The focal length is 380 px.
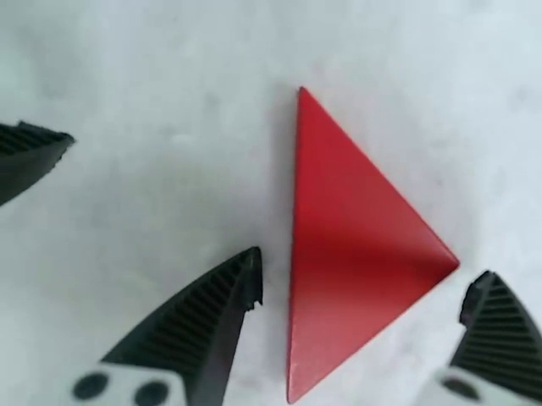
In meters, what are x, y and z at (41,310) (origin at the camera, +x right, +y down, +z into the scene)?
(-0.088, 0.040, 0.141)

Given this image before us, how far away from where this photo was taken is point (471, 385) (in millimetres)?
74

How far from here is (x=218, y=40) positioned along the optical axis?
4.62 inches

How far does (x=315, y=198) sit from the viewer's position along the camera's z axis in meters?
0.124

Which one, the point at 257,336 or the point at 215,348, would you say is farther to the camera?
the point at 257,336

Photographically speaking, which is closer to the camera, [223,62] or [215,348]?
[215,348]

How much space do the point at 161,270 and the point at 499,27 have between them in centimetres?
13.6

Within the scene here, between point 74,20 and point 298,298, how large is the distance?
0.112 meters

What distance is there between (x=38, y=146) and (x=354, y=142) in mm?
92

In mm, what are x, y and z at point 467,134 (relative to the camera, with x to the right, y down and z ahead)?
(61, -23, 126)

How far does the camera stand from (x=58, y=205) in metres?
0.130

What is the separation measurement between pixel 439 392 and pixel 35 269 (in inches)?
5.27

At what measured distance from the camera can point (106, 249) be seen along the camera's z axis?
0.443 feet

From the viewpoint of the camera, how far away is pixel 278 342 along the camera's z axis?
0.145m

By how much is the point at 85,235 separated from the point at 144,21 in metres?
0.074

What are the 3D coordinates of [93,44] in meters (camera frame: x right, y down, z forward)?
(-0.057, -0.049, 0.117)

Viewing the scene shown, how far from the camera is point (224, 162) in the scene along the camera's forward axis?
0.418ft

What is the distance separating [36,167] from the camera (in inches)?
4.27

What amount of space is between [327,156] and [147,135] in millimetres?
59

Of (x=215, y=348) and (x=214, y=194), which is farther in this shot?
(x=214, y=194)

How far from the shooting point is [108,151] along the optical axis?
0.126m
